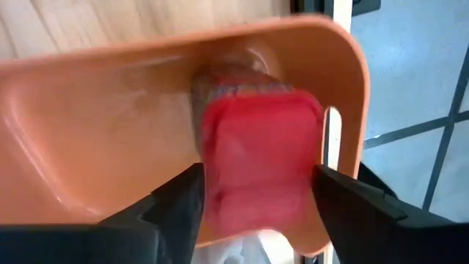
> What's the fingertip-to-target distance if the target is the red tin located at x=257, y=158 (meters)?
0.014
